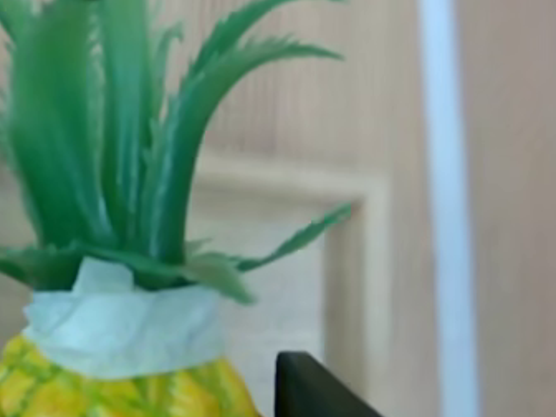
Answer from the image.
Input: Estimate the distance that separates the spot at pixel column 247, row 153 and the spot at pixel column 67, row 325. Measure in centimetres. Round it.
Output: 10 cm
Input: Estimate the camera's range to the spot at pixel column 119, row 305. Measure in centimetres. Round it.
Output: 9 cm
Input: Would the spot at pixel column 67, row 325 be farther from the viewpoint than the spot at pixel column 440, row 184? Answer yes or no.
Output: No
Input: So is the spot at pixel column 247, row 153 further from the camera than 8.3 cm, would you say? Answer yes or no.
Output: Yes
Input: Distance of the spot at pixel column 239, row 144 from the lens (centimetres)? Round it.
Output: 19 cm
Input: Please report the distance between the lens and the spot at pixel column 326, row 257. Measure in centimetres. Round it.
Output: 18 cm
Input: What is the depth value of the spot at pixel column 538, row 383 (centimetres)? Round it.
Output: 20 cm
